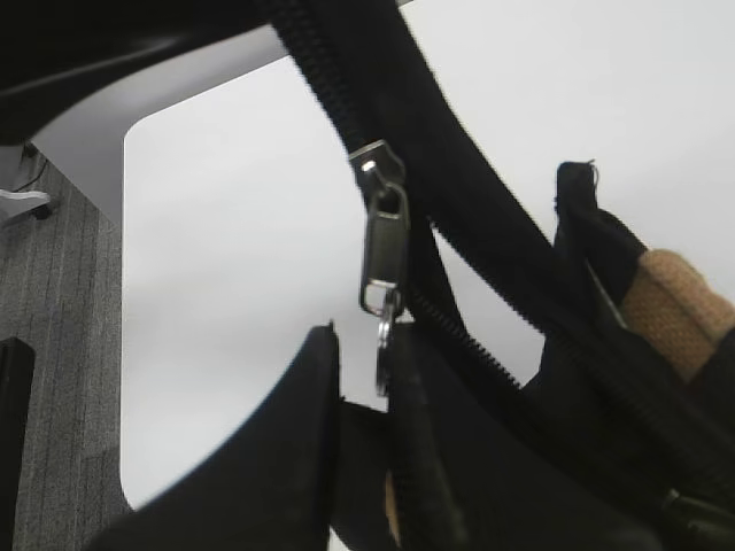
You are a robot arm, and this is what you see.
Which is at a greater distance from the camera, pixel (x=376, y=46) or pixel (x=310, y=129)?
pixel (x=310, y=129)
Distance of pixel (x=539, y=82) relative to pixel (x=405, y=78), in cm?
36.2
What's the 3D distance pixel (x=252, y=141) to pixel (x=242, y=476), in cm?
44.2
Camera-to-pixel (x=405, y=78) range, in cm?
8.5
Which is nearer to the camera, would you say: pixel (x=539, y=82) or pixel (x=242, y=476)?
pixel (x=242, y=476)
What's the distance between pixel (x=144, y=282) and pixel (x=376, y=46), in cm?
39.1
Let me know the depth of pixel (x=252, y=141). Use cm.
48.4
